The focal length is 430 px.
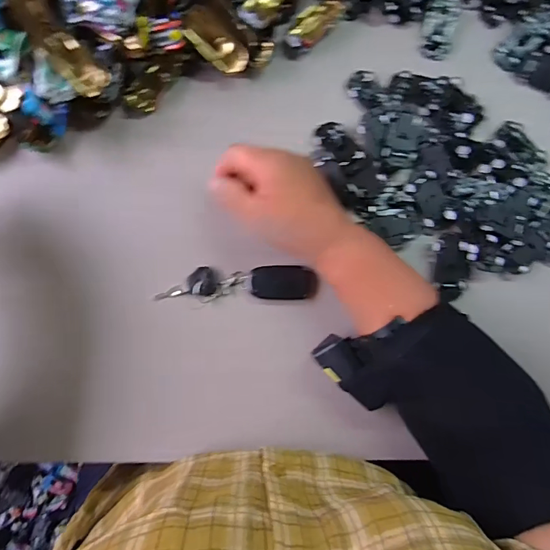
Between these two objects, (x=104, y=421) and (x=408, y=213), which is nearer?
(x=104, y=421)

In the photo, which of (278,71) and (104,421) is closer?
(104,421)

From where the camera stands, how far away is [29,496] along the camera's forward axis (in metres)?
0.917

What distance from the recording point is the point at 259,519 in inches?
9.92

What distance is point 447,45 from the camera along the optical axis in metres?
0.460

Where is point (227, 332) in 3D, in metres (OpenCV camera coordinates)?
(-0.044, 0.055, 0.404)

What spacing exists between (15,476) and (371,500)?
930mm

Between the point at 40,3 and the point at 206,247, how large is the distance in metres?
0.248

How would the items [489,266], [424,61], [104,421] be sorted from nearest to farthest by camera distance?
1. [104,421]
2. [489,266]
3. [424,61]

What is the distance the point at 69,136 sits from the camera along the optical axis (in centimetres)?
42.0

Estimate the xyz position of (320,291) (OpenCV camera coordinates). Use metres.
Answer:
(0.044, 0.016, 0.411)

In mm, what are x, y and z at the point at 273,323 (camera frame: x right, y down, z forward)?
(-1, 46, 408)

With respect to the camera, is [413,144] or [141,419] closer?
[141,419]

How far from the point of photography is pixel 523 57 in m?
0.461

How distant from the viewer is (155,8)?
1.320 ft

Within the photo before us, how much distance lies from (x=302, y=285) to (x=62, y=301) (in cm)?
21.8

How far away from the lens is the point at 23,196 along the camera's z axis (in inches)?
15.77

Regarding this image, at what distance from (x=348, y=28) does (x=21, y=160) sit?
14.07 inches

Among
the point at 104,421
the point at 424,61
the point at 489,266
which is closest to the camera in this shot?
the point at 104,421

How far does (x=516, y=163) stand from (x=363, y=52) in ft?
0.654

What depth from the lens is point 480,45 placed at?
467 millimetres

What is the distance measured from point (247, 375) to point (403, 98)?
32.3 cm

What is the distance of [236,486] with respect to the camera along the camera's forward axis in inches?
11.30
